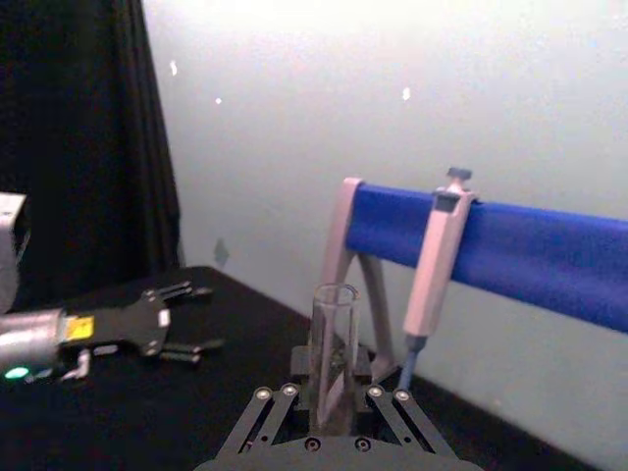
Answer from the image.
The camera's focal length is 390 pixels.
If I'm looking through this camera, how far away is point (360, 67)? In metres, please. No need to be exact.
about 0.49 m
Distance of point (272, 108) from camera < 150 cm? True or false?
true
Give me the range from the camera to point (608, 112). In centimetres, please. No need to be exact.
about 32 cm
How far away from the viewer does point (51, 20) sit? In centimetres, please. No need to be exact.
about 79 cm
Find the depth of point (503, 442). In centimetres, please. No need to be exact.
about 41 cm
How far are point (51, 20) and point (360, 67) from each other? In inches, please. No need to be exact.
about 28 in
